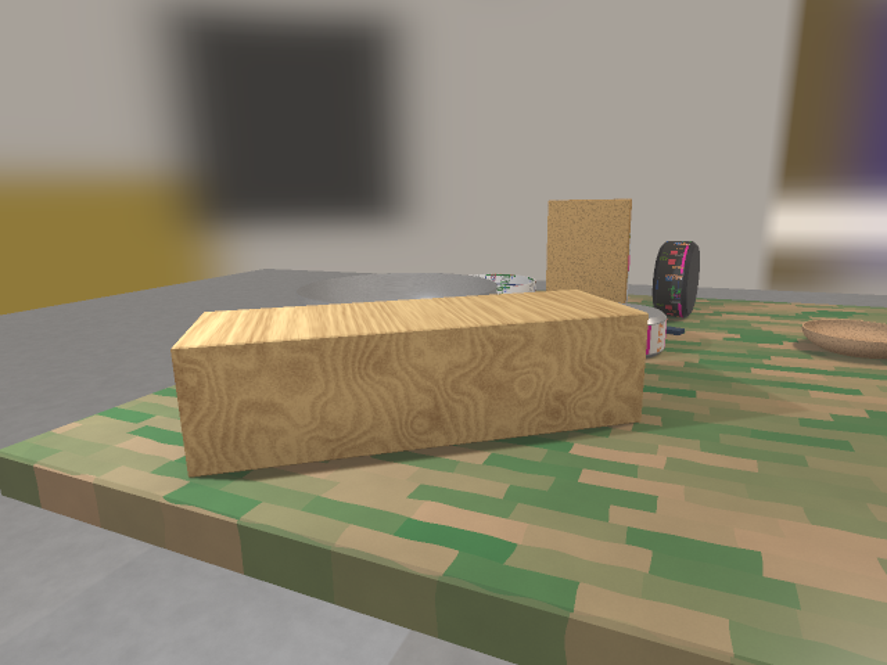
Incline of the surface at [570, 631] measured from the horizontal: 90 deg
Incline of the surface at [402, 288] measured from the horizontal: 83 deg
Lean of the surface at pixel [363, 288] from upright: 5 deg
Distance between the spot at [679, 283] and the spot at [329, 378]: 43 centimeters
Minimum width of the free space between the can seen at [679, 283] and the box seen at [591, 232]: 5 centimeters
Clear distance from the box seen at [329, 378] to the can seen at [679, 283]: 23 centimeters
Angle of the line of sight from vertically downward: 76 deg
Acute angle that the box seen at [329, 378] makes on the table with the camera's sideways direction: 14 deg
